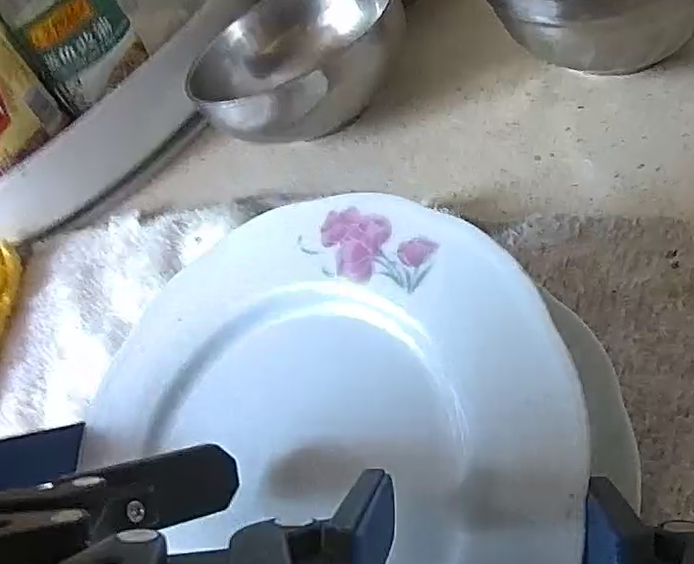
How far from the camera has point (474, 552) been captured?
13.6 centimetres

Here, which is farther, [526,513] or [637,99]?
[637,99]

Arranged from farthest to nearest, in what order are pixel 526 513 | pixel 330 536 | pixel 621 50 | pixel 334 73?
1. pixel 334 73
2. pixel 621 50
3. pixel 526 513
4. pixel 330 536

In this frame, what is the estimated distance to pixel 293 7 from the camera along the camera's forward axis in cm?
37.4

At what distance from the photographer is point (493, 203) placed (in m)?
0.279

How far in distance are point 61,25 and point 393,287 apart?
0.296 m

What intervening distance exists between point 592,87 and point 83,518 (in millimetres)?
271

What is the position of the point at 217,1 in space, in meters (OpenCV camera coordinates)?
(-0.084, -0.170, 0.411)

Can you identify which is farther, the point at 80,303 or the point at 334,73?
the point at 80,303

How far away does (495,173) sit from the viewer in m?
0.291

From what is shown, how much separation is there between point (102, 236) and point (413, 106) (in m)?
0.185

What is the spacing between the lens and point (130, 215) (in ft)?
1.249

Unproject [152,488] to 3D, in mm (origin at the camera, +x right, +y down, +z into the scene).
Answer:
(-47, 48, 160)

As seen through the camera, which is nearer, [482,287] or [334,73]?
[482,287]

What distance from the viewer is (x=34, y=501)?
0.450 ft

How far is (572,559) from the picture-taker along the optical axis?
0.396 feet

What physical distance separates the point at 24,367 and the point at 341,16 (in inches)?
9.61

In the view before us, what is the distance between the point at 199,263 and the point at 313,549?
0.131 metres

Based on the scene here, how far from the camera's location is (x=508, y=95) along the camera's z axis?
0.322 m

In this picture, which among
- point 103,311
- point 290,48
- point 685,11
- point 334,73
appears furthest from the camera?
point 290,48

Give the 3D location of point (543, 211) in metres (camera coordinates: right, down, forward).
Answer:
(0.075, -0.027, 0.266)

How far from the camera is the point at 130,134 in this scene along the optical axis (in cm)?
39.3

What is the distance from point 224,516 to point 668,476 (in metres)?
0.120
